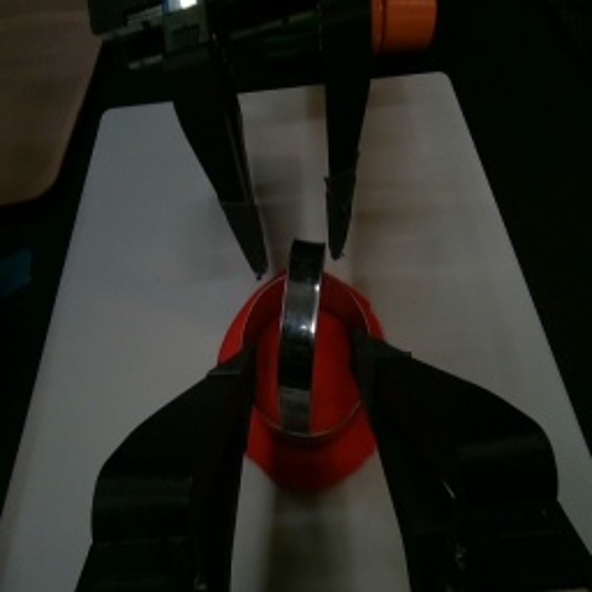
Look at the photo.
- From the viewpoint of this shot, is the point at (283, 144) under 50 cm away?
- Yes.
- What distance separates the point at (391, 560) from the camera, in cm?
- 14.3 cm.
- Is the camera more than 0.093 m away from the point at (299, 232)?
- Yes.
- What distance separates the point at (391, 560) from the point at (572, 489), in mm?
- 82 mm.
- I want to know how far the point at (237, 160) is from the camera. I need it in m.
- 0.156 m.
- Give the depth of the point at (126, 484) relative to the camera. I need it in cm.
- 7.1 cm.
